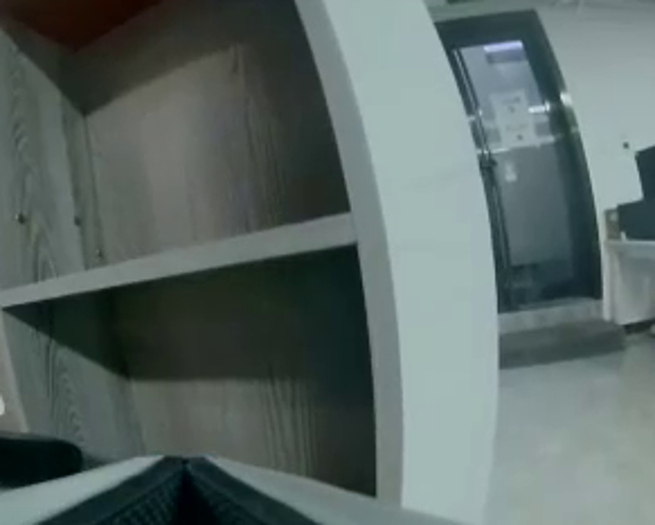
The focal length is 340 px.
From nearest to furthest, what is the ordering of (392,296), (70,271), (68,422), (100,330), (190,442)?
(392,296)
(68,422)
(70,271)
(100,330)
(190,442)

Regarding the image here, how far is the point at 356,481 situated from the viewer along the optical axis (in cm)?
27.7

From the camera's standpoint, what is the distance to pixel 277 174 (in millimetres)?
270

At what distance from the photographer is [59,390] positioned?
0.206 m

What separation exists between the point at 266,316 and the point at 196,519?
0.656 feet

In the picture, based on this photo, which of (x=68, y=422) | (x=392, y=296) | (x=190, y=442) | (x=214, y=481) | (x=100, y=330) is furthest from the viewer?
(x=190, y=442)

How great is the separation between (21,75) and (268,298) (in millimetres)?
310

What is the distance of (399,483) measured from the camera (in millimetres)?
144

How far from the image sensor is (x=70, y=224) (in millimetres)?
250

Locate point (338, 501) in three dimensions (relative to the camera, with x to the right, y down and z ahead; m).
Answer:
(0.007, 0.061, 0.081)

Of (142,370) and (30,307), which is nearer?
(30,307)

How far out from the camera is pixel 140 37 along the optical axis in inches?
10.74

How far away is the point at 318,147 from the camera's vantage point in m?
0.265

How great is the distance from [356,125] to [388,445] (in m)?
0.131

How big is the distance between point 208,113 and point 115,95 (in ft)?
0.370

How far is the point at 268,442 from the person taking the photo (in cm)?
28.5

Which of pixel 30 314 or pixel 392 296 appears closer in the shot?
pixel 392 296

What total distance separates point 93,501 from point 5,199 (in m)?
0.252

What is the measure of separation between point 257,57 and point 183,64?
73 mm

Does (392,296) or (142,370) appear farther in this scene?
(142,370)

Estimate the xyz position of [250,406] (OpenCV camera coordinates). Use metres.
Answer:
(-0.062, 0.129, 0.285)

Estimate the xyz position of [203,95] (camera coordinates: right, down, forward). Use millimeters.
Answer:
(-99, -150, 271)

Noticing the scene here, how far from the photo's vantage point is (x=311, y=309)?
274 mm
